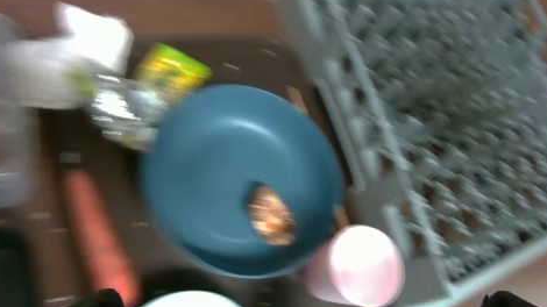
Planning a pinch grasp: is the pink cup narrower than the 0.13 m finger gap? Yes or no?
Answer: Yes
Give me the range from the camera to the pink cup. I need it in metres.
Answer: Roughly 0.351 m
